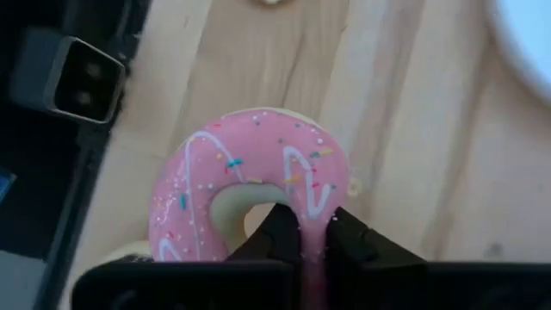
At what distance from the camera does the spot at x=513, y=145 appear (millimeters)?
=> 160 millimeters
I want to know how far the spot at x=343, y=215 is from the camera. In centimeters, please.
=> 8.3 centimeters
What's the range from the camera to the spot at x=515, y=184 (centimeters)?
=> 15.8 centimeters
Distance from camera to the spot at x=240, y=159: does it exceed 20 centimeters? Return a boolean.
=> False
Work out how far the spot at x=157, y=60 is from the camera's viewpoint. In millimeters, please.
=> 184 millimeters
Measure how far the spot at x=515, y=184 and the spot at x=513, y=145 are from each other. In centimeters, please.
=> 2.3 centimeters
